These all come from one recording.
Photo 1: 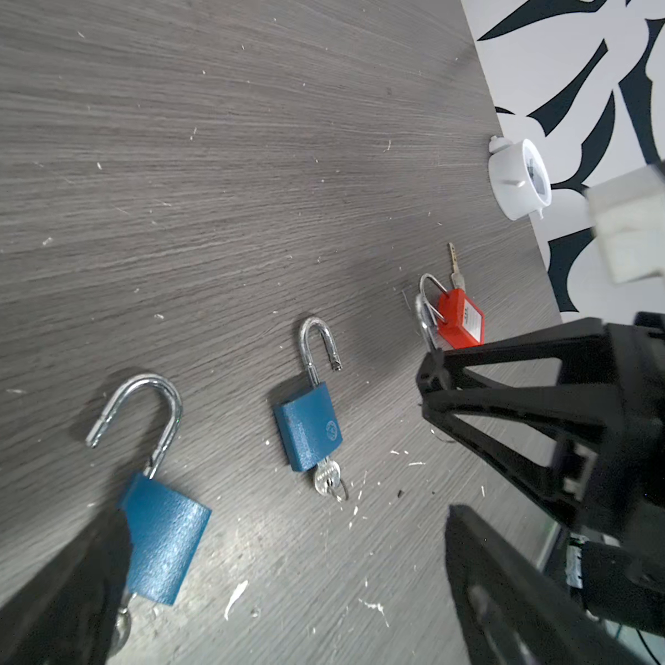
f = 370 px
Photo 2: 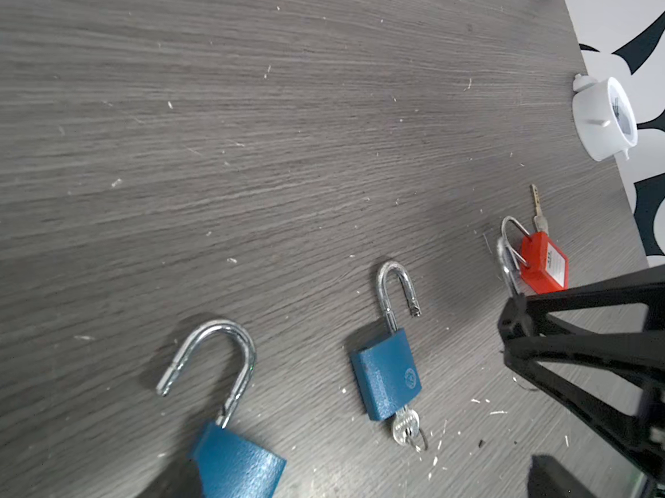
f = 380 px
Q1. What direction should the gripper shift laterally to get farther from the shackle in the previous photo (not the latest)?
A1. right

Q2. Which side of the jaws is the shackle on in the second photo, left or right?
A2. left

